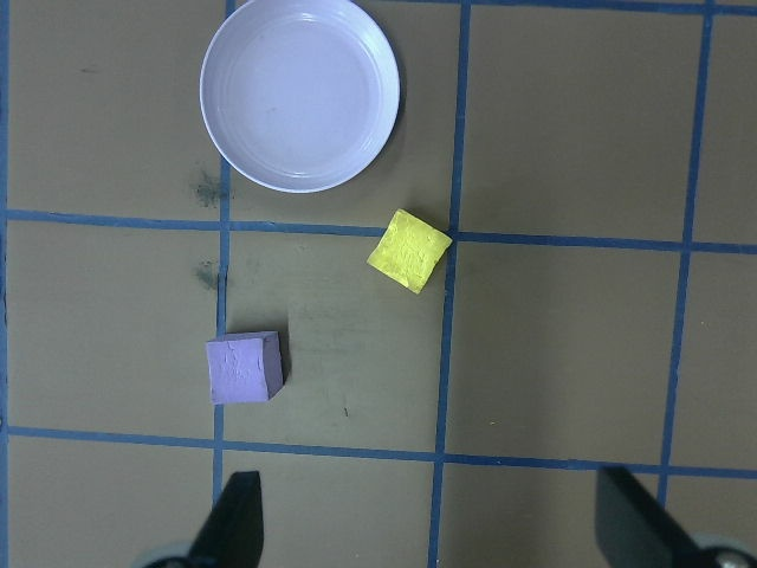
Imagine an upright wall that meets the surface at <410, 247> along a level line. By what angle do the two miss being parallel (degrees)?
89
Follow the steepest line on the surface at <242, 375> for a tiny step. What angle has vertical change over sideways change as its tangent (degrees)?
2
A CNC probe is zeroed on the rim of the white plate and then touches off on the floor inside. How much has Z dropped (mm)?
21
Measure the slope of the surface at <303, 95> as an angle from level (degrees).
1
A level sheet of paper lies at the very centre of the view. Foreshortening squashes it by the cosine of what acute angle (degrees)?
5
